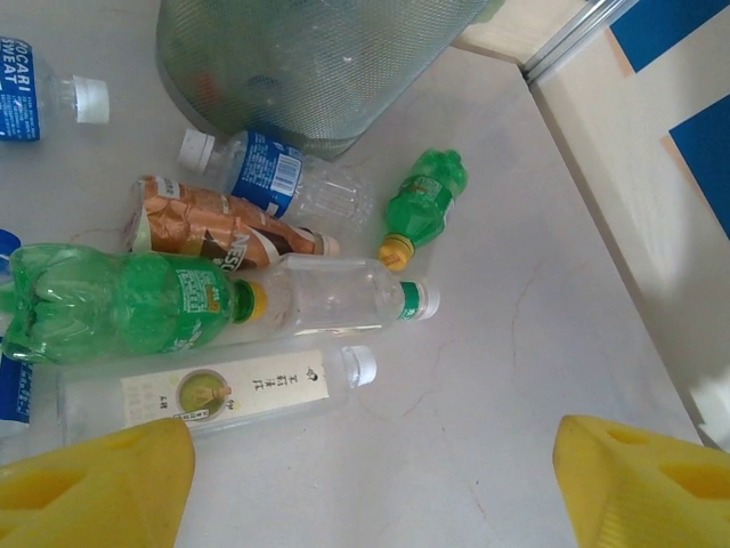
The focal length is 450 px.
Query: After swapping the positions of the white cap seen at (92,91) and the white-labelled bottle seen at (224,387) in an editor, which side of the white-labelled bottle seen at (224,387) is the white cap seen at (92,91) on, right or left?
Result: Right.
Query: If the white cap seen at (92,91) were stacked directly on top of the green bottle seen at (416,214), which way would the white cap seen at (92,91) have to shift sideways in the image: left or right?
Result: Right.
Query: If one person said the green bottle seen at (416,214) is left of the white-labelled bottle seen at (224,387) and another said the white-labelled bottle seen at (224,387) is left of the green bottle seen at (416,214), which claim would be wrong, the first claim or the second claim?
Result: The first claim.
